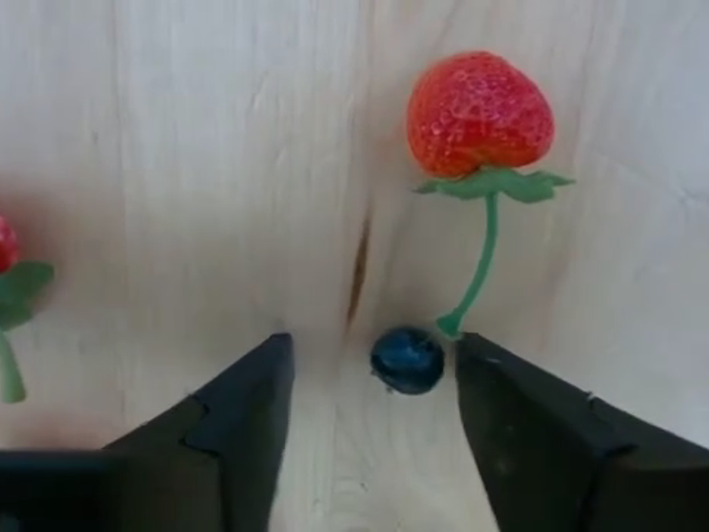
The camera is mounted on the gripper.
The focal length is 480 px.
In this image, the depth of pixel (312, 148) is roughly 3.7 in.
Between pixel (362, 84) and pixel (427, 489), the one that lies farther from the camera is pixel (427, 489).
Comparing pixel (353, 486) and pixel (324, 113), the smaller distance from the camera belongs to pixel (324, 113).
